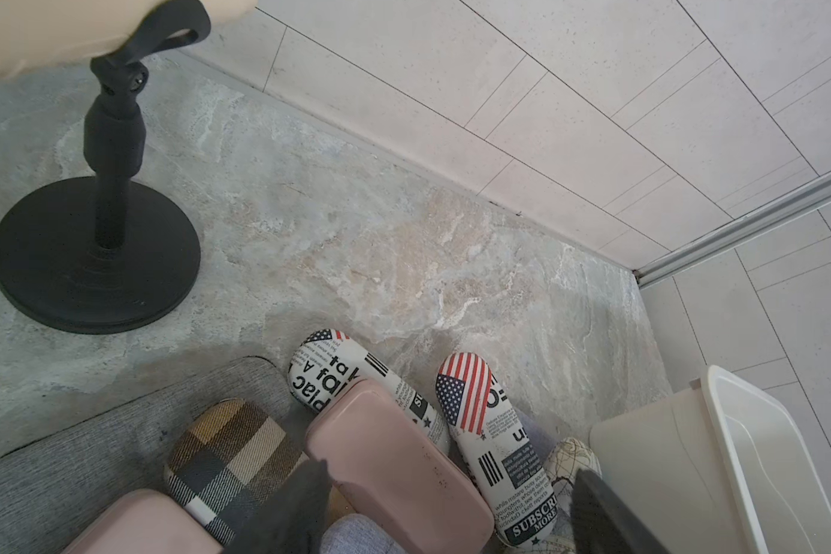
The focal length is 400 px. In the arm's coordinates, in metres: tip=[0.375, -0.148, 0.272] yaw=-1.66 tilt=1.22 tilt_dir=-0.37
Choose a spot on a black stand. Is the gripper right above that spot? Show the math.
Black stand: pixel (100, 241)
Where the gripper would land: (212, 539)
Error right in the picture ≈ -0.126 m
Error up in the picture ≈ 0.151 m
Picture right, in the arm's axes = (cos(yaw), sin(yaw)) = (cos(-1.66), sin(-1.66)) = (-0.089, -0.996)
Picture up, in the arm's axes = (-sin(yaw), cos(yaw)) = (0.996, -0.089)
Move = error right × picture right + error up × picture up = -0.126 × (-0.089, -0.996) + 0.151 × (0.996, -0.089) = (0.162, 0.112) m
Target = tip + move = (0.375, -0.148) + (0.162, 0.112) = (0.537, -0.036) m
Distance to move = √(0.162² + 0.112²) = 0.197 m
Lined up (within 0.02 m)? 0.197 ≥ 0.02, so no
